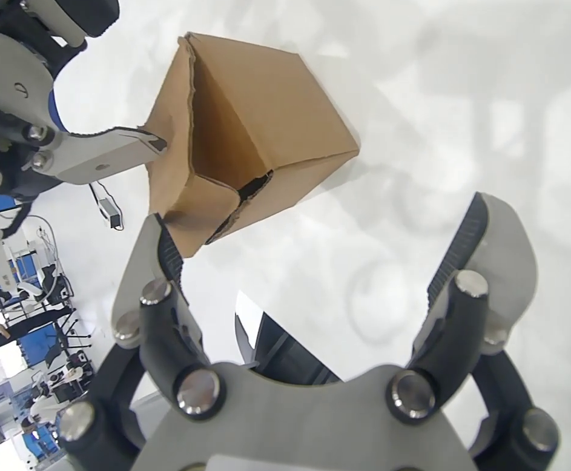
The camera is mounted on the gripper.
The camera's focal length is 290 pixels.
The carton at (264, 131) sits 12.9 cm from the camera.
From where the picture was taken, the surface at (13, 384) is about 393.9 cm away.
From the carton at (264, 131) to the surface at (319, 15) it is 9.1 cm.
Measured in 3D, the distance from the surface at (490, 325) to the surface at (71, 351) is 537.2 cm.
